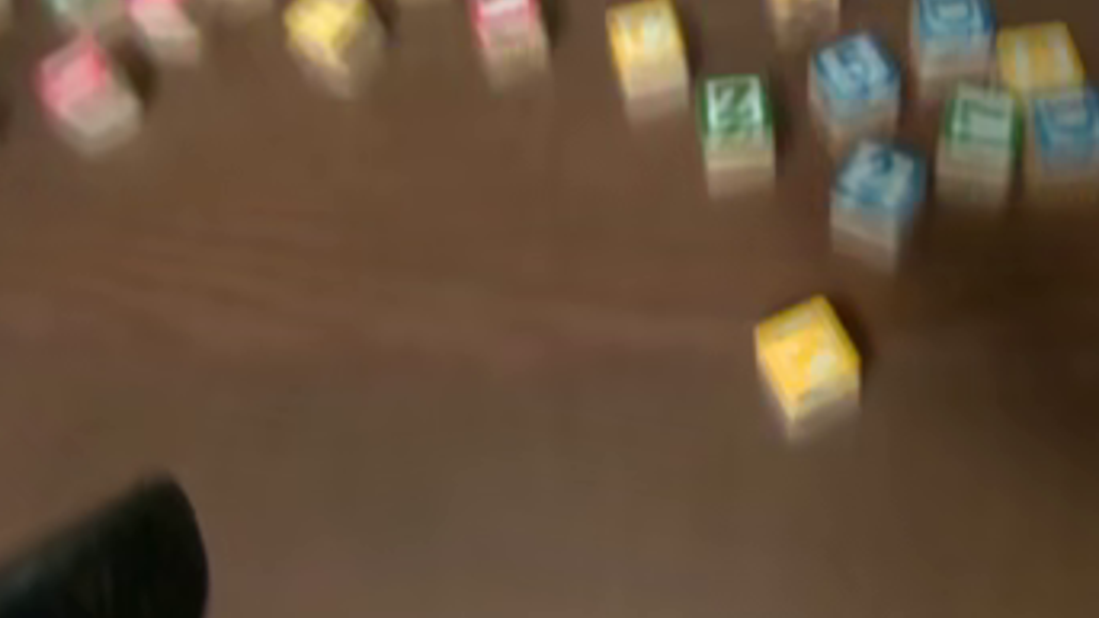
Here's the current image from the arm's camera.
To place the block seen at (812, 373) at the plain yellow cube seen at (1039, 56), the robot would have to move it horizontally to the right in the image.
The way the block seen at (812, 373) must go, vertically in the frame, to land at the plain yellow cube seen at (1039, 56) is up.
